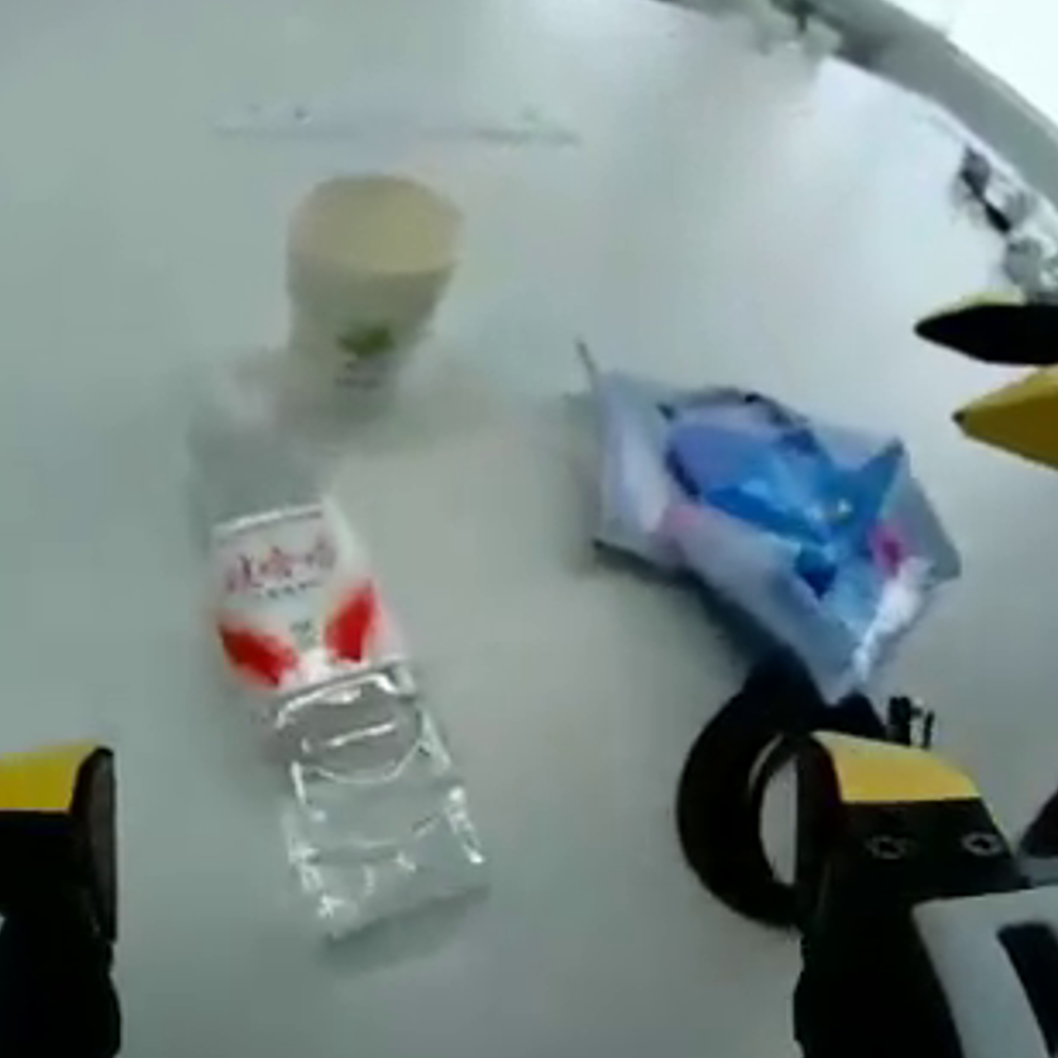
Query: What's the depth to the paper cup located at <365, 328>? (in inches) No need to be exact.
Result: It's roughly 11 in from the lens.
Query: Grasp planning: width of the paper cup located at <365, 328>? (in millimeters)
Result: Maybe 57 mm.
